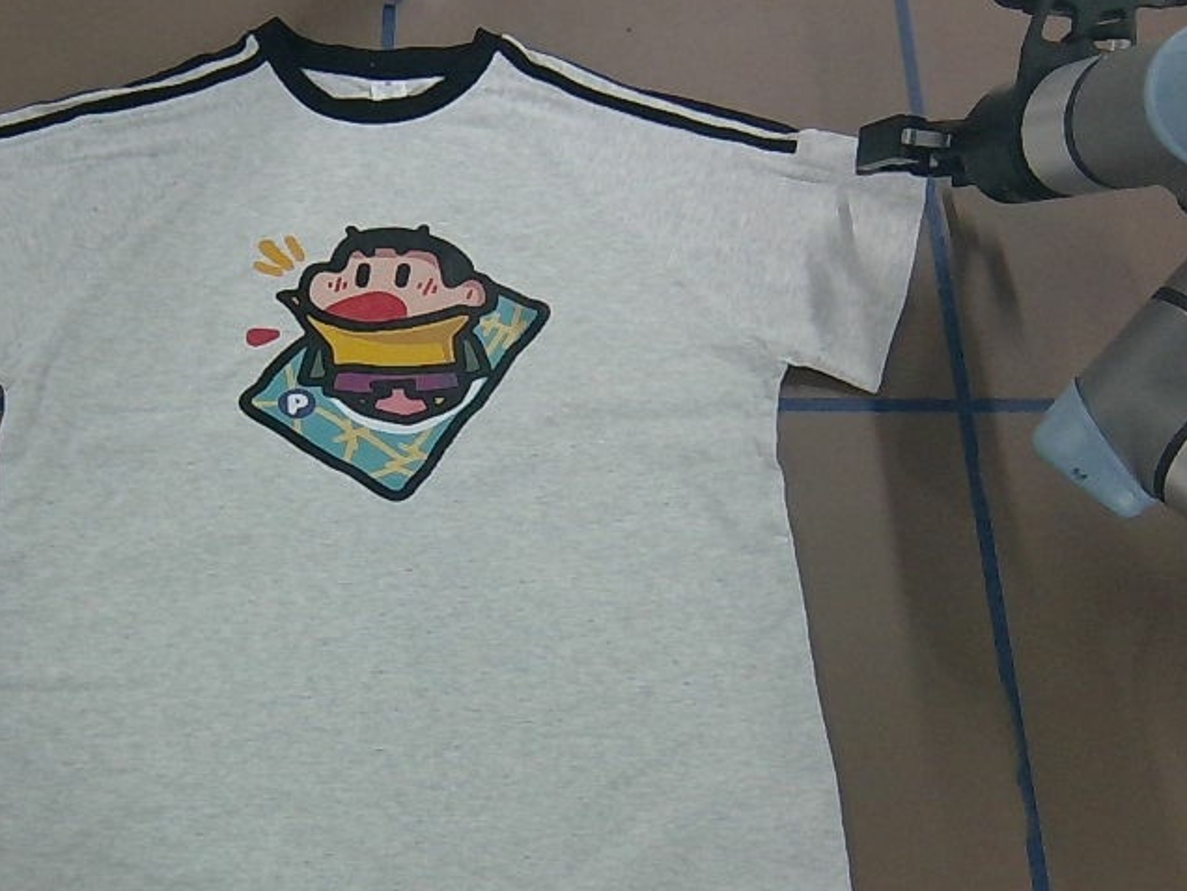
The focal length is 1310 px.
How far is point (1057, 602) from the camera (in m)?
0.856
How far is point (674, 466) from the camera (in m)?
0.882
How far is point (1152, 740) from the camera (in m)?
0.823
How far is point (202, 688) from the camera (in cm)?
82.2
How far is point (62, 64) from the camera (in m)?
0.993
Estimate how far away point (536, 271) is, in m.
0.934
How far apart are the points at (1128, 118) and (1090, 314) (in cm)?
28.1
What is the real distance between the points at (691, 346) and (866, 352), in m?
0.123
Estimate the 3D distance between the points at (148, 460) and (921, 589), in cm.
52.0
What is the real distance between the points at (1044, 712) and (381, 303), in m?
0.515
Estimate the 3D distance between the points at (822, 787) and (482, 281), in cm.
41.5
